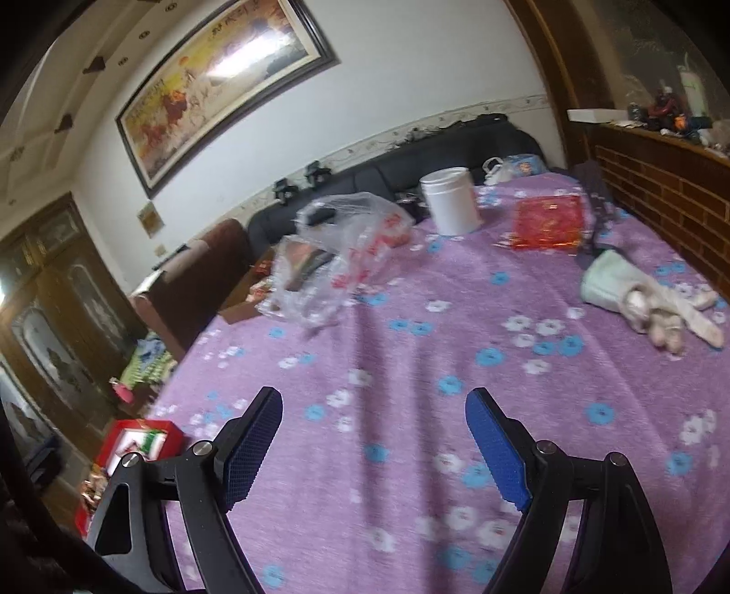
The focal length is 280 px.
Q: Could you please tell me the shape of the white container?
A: Roughly cylindrical
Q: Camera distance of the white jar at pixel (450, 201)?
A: Approx. 40.7 centimetres.
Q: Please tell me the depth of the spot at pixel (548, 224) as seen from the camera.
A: Approx. 33.7 centimetres.
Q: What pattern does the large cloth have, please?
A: The purple cloth has a pattern of white and blue flowers.
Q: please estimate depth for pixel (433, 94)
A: Approx. 119.7 centimetres.
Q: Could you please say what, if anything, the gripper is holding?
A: The gripper isn't holding anything; its jaws are open and empty.
